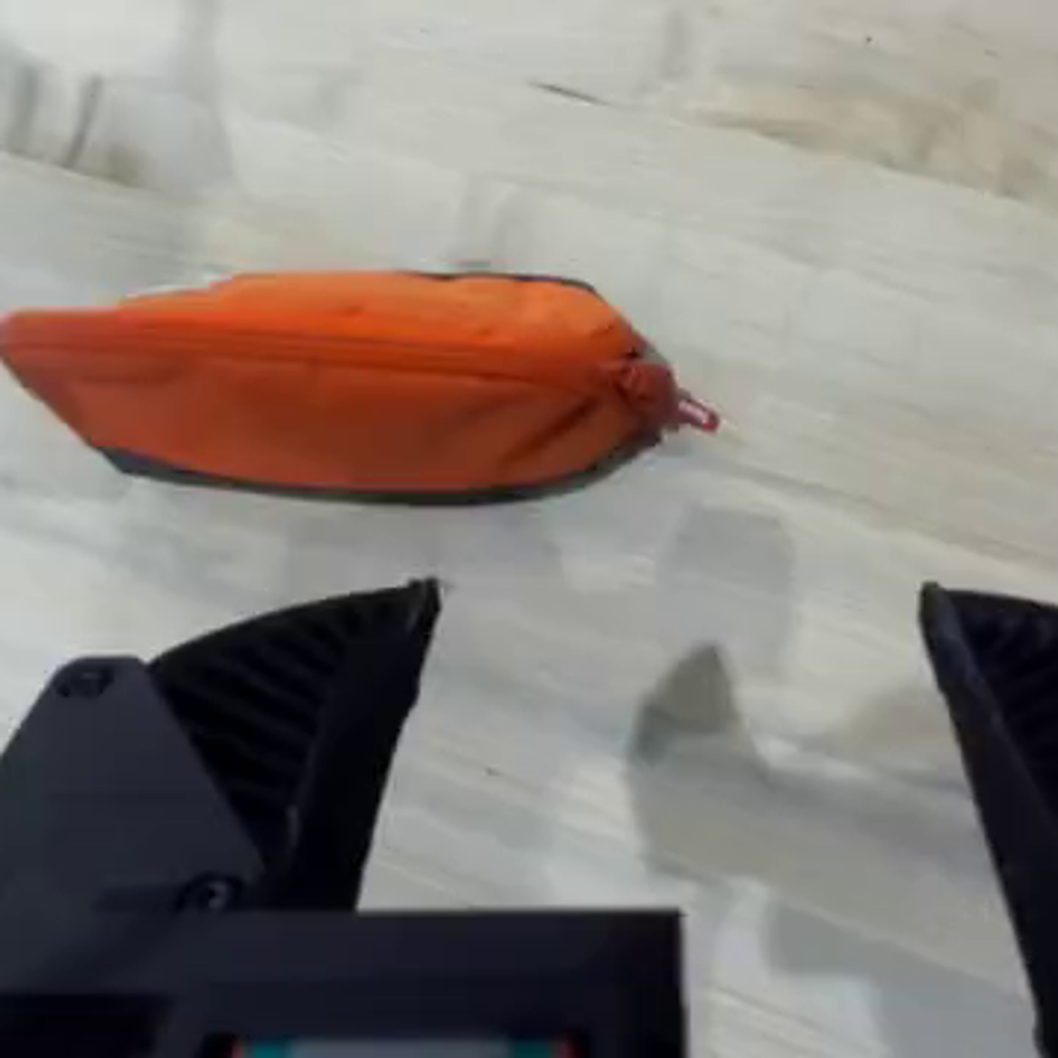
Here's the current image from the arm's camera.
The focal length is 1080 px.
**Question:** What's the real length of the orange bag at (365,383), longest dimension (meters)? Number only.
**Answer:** 0.230

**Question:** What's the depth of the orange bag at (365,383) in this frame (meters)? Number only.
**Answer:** 0.356

